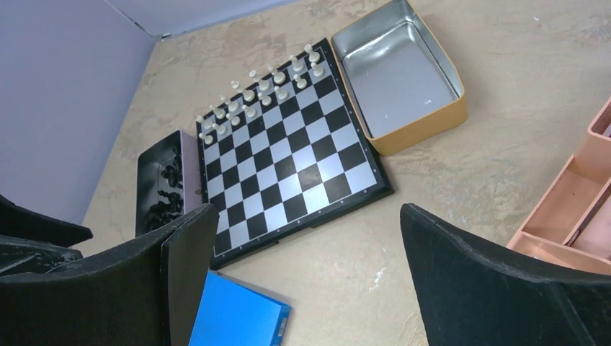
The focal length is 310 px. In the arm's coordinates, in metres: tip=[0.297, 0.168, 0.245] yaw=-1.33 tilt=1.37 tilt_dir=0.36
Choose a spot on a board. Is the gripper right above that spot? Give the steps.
Board: at (288, 154)
Where the gripper would land: (414, 273)
Gap right in the picture ≈ -0.148 m
Gap up in the picture ≈ 0.171 m
Picture right, in the arm's axes = (cos(yaw), sin(yaw)) = (cos(-1.33), sin(-1.33)) = (0.238, -0.971)
Picture up, in the arm's axes = (-sin(yaw), cos(yaw)) = (0.971, 0.238)
Move = gap right × picture right + gap up × picture up = -0.148 × (0.238, -0.971) + 0.171 × (0.971, 0.238) = (0.131, 0.184) m
Goal = tip + move = (0.297, 0.168) + (0.131, 0.184) = (0.428, 0.352) m
Distance to move = √(0.131² + 0.184²) = 0.226 m
Lined up (within 0.02 m)? 0.226 ≥ 0.02, so no
